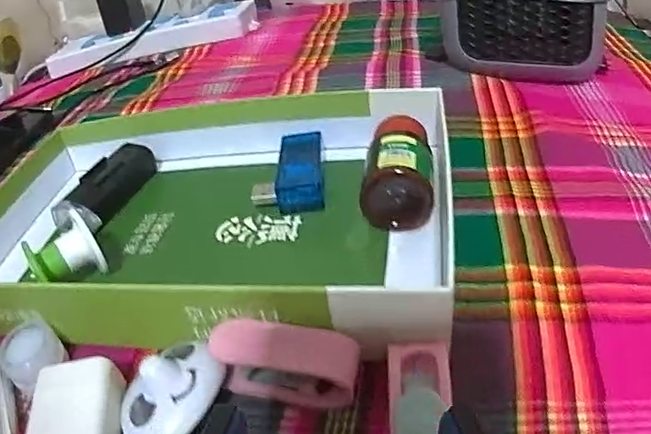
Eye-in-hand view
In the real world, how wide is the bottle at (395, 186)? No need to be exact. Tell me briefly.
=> Best guess: 27 millimeters.
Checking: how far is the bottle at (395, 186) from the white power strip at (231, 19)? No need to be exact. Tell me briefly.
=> Roughly 375 millimeters.
